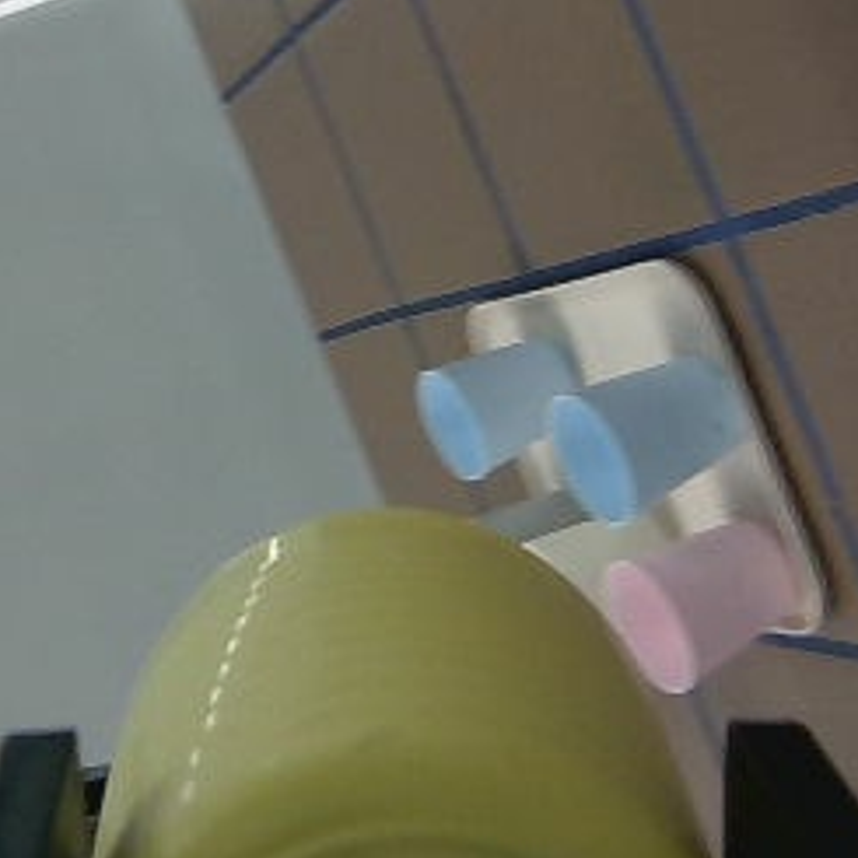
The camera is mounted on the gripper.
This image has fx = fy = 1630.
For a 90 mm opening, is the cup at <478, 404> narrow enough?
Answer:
yes
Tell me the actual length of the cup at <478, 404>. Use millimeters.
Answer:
103 mm
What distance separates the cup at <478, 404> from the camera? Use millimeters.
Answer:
1022 mm
